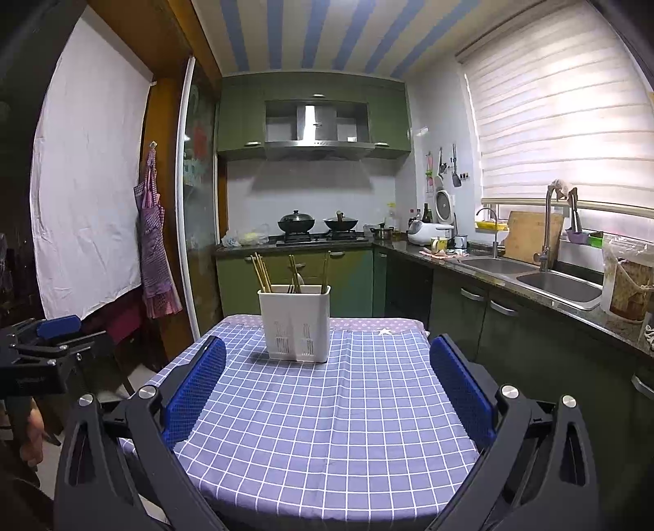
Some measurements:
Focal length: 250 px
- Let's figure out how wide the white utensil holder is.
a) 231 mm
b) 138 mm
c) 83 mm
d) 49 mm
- b
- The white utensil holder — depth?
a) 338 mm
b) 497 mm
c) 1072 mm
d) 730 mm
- b
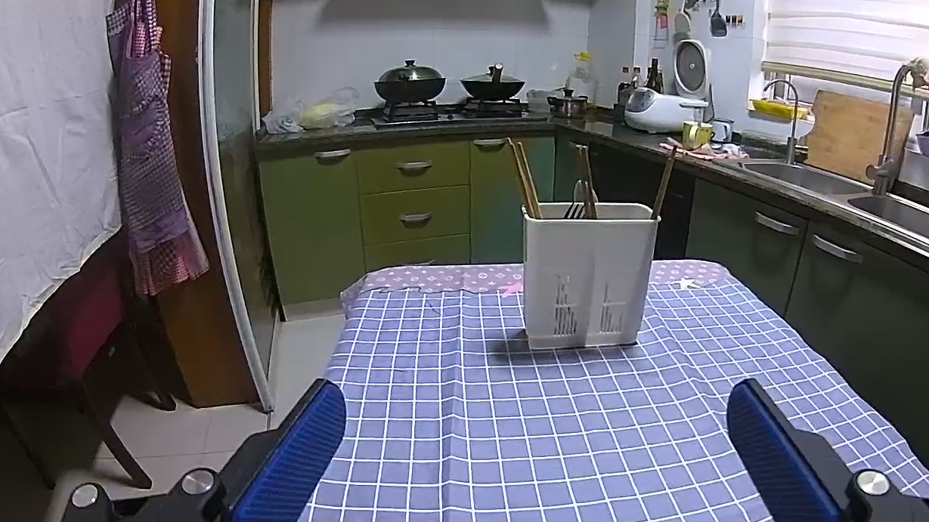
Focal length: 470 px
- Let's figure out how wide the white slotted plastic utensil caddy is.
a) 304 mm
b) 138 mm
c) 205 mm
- b
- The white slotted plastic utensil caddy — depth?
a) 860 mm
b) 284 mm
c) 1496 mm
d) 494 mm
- d
